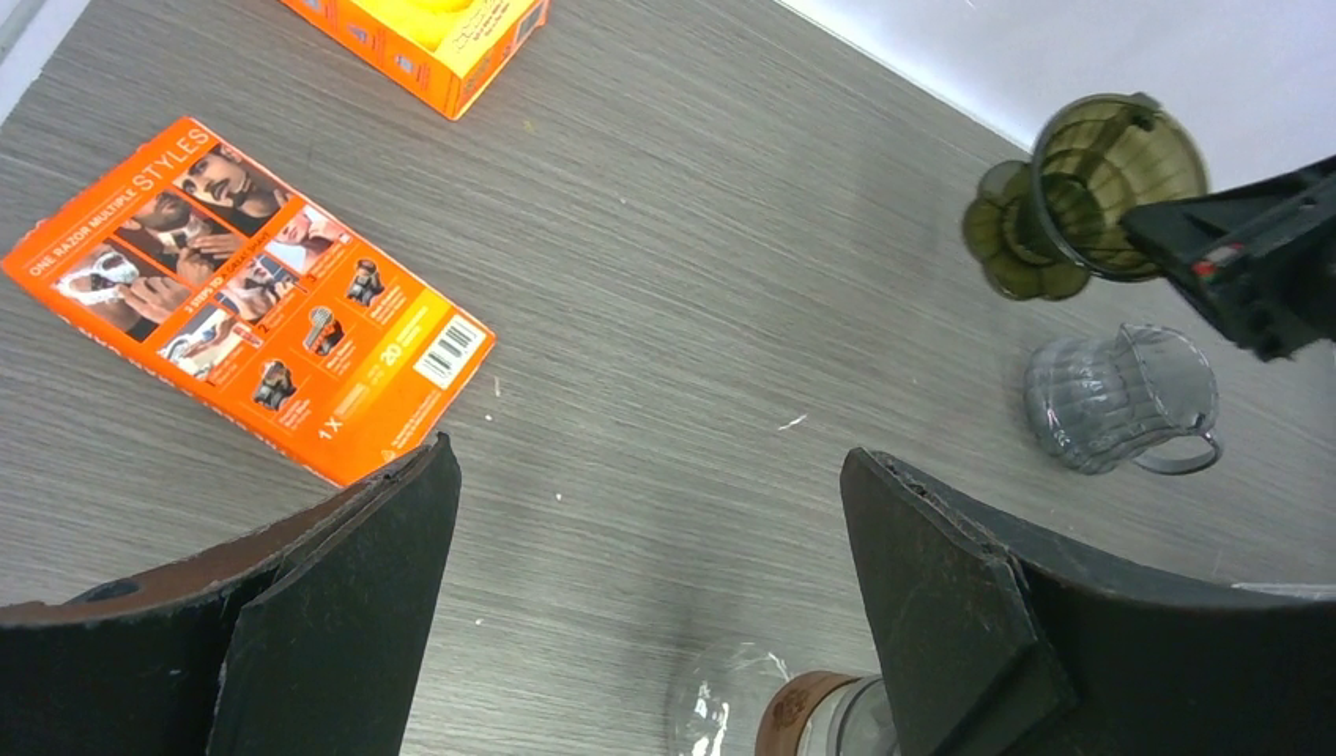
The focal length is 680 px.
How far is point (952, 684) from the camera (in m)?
0.10
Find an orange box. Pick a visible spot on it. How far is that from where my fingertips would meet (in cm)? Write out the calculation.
Where the fingertips would meet: pixel (653, 463), depth ≈ 14.9 cm
Orange box: pixel (192, 263), depth ≈ 29.9 cm
Ahead = object depth - fingertip depth = 29.9 - 14.9 = 15.0 cm
Right of the fingertips ≈ -20.8 cm
Down from the fingertips ≈ -7.0 cm
Straight-line distance = √(ahead² + right² + down²) = √(15.0² + (-20.8)² + (-7.0)²) = 26.6 cm
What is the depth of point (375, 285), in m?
0.33
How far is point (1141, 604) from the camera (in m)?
0.06
